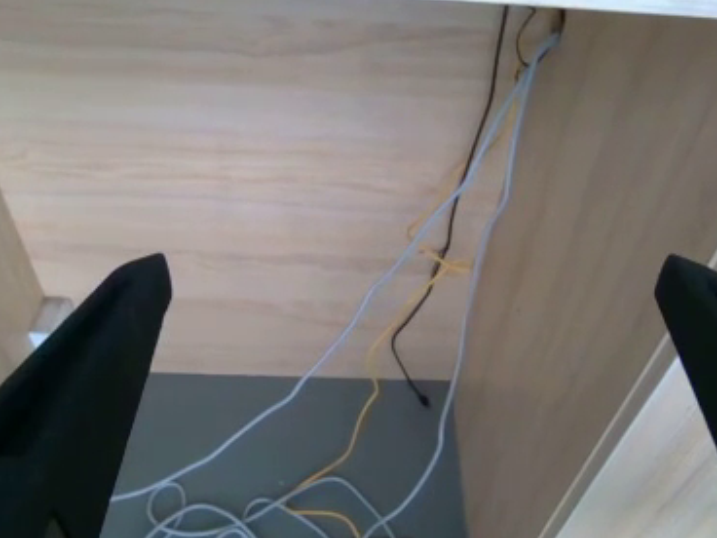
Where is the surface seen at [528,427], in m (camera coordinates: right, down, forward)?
(0.203, 0.189, 0.763)

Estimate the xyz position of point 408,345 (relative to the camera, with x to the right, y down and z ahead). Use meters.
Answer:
(0.091, 0.139, 1.166)

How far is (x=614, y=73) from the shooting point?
1.905 ft

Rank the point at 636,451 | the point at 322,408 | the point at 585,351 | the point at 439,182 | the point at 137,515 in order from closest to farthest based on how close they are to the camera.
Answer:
the point at 636,451, the point at 585,351, the point at 439,182, the point at 137,515, the point at 322,408

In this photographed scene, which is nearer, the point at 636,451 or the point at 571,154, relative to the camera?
the point at 636,451

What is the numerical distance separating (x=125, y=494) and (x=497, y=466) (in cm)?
60.8

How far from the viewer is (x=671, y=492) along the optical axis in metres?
0.580

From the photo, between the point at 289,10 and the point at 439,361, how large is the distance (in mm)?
671

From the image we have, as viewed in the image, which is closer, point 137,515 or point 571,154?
point 571,154

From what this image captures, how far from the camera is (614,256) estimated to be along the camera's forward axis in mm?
557

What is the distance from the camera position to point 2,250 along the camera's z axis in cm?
95.9

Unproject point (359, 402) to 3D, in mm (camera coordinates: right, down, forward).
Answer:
(4, 247, 1196)

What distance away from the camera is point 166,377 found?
4.034 feet

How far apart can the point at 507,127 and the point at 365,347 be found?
1.643ft

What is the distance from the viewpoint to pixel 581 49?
0.661 m

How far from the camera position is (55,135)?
89.2cm

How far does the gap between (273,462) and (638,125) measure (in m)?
0.826

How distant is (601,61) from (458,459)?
2.427 ft

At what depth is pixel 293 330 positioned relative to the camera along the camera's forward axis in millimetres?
1150

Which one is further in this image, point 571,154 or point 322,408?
point 322,408

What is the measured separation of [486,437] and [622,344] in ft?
1.506

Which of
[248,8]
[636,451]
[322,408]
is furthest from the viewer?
[322,408]

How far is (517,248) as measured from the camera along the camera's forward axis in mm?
840
